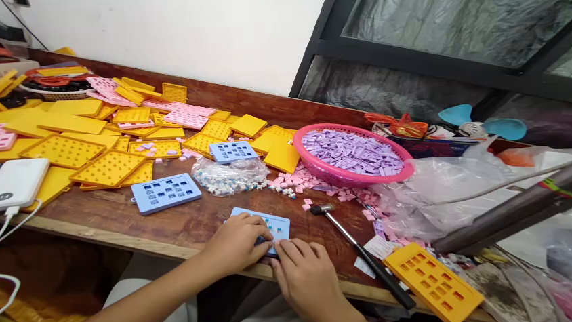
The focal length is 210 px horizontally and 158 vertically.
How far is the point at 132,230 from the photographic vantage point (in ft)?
1.338

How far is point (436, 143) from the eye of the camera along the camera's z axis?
81.8cm

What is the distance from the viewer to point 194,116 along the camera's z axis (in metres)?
0.768

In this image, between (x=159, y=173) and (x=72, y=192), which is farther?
(x=159, y=173)

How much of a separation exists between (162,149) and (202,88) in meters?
0.397

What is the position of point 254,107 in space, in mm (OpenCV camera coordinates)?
(-133, -303, 868)

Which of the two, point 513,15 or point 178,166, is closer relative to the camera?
point 178,166

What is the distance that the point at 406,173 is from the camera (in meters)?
0.627

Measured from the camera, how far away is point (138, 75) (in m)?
0.749

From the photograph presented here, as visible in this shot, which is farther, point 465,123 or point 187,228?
point 465,123

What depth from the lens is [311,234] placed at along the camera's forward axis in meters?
0.521

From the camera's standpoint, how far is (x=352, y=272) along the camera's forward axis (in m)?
0.475

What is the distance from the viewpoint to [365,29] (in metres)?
0.771

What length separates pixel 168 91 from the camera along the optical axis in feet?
2.635

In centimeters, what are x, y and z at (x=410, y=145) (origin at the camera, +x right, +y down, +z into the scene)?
(41.3, -7.7, 78.5)

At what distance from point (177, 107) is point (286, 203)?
25.44 inches

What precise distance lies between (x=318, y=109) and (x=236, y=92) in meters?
0.339

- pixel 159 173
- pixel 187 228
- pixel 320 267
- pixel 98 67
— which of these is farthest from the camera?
pixel 98 67

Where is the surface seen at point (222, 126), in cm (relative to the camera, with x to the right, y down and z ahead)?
(-24.4, -17.6, 78.5)

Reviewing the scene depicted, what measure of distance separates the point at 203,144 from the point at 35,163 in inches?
15.32

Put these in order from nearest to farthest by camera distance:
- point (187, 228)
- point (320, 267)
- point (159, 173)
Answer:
point (320, 267) < point (187, 228) < point (159, 173)

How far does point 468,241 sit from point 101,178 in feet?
2.664

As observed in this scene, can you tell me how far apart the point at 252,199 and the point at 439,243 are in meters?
0.435
